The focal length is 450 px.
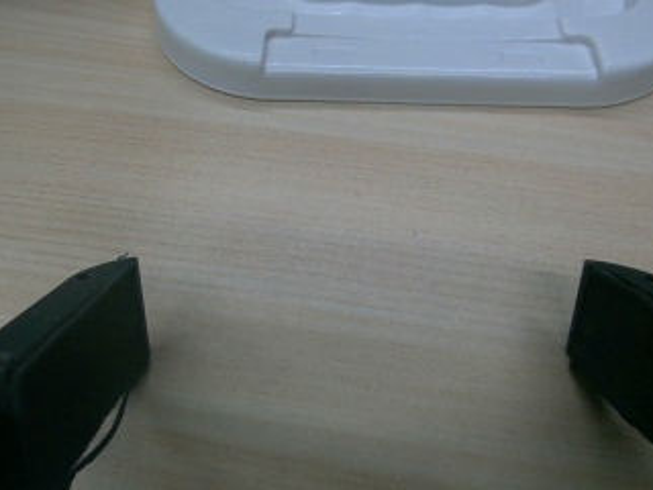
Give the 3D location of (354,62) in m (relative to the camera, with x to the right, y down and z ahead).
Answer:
(0.008, -0.052, 0.125)

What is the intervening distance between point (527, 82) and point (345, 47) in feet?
0.171

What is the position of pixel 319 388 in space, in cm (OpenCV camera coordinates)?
(-0.2, 3.0, 9.4)

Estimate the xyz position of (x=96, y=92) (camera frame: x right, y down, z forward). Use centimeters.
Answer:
(-7.0, -4.6, 13.2)

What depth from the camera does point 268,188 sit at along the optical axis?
11.7 cm

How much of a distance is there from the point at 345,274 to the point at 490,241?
3.7cm

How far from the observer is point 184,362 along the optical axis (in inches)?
3.76

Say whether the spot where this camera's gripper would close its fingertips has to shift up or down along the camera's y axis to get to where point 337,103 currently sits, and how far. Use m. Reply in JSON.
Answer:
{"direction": "up", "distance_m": 0.049}

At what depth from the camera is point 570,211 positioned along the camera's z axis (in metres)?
0.116

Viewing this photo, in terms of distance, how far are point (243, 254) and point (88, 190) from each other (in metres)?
0.047

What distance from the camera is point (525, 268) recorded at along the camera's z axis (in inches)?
4.25

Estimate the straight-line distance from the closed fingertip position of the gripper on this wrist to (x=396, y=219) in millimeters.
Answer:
18

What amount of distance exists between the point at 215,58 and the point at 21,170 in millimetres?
62

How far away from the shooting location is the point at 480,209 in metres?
0.115

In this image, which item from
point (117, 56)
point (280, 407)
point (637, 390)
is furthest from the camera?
point (117, 56)

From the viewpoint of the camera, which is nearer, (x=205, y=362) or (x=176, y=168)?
(x=205, y=362)

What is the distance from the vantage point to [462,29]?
0.135 meters

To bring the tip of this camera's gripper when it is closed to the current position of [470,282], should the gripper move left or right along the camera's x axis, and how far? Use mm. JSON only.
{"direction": "right", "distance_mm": 28}

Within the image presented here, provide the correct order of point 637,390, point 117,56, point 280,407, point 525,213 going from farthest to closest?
point 117,56, point 525,213, point 280,407, point 637,390

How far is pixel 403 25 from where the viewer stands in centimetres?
13.6

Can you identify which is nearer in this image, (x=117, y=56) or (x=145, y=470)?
(x=145, y=470)

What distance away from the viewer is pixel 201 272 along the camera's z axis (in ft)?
0.346

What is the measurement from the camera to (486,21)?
137 mm

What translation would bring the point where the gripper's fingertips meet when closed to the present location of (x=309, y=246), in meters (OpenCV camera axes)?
(-0.010, -0.006, -0.003)

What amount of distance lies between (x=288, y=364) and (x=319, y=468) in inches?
0.84
